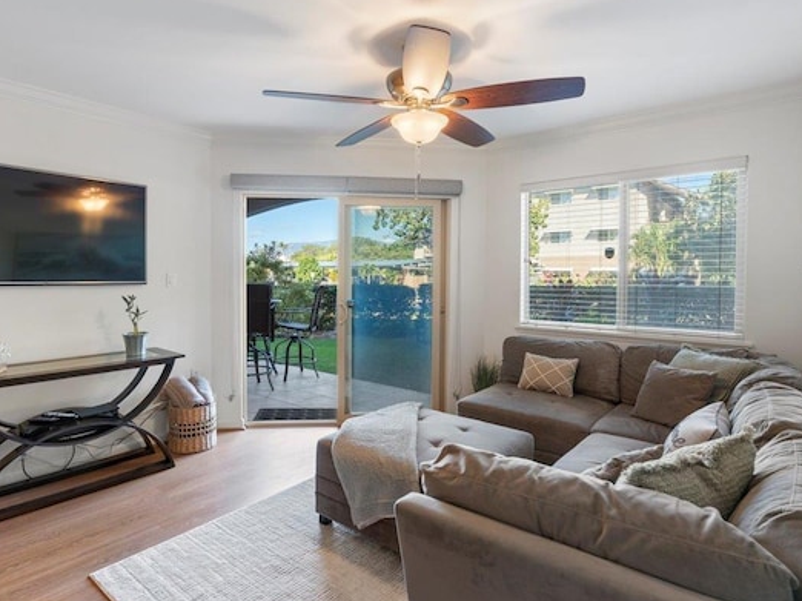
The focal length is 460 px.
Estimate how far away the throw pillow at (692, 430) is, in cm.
193.2
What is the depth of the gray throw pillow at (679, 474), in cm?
126.6
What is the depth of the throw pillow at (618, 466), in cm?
154.6
